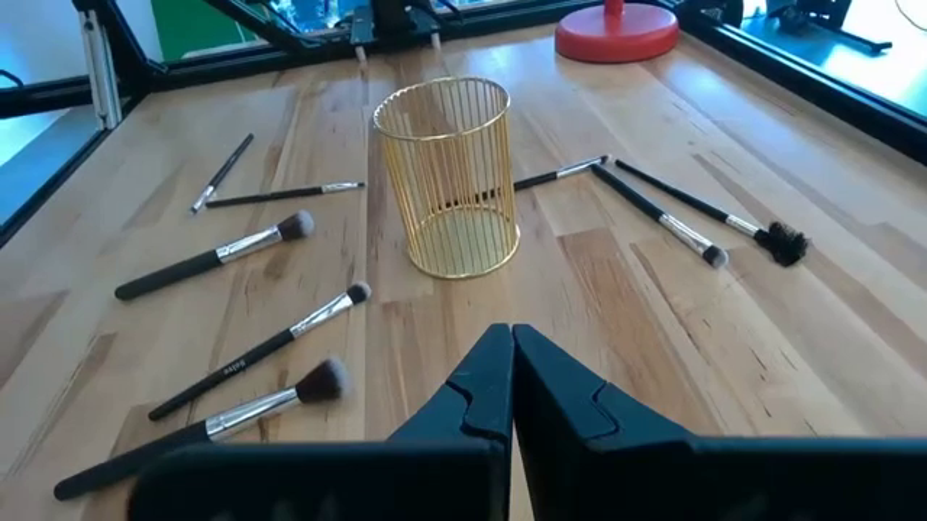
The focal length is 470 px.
1. Which is closer to the manipulator's fingertips, the larger dark-bristled brush at (294, 229) or the thin brush at (355, 295)?
The thin brush.
